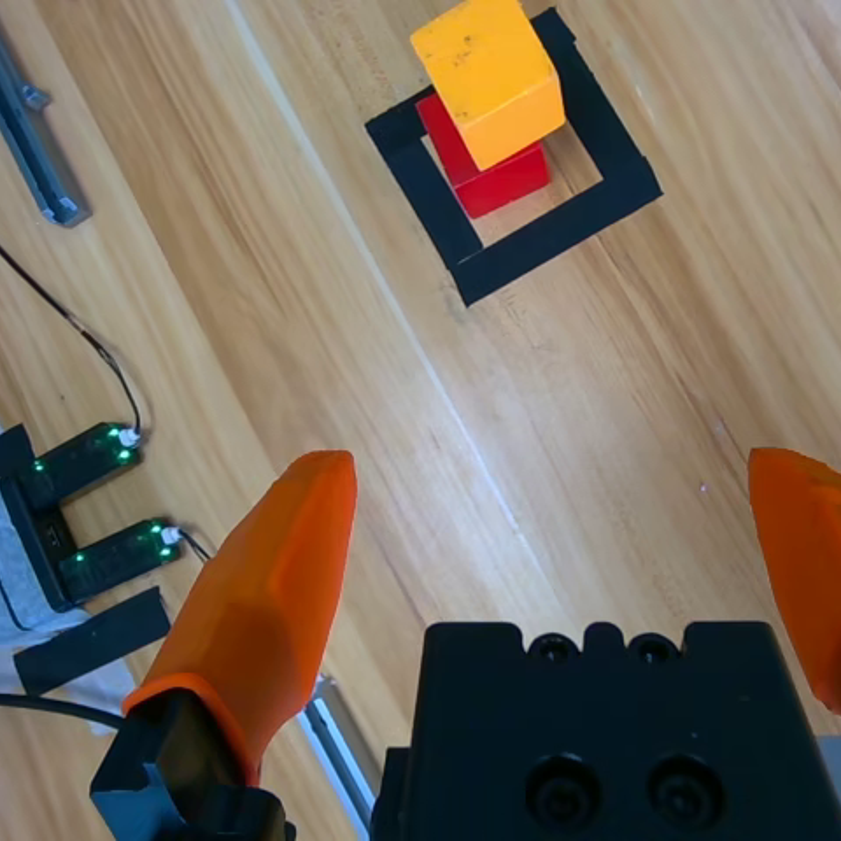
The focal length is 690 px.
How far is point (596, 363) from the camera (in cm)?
31.0
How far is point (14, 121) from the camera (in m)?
0.331
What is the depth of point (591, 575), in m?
0.310
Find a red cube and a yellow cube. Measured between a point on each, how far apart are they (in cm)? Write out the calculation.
Red cube: pixel (519, 176), depth ≈ 29.4 cm
Yellow cube: pixel (487, 65), depth ≈ 23.7 cm
Gap across the image ≈ 2.0 cm
Depth gap = 29.4 − 23.7 = 5.7 cm
Distance = √(gap across the image² + depth gap²) = √(2.0² + 5.7²) = 6.0 cm
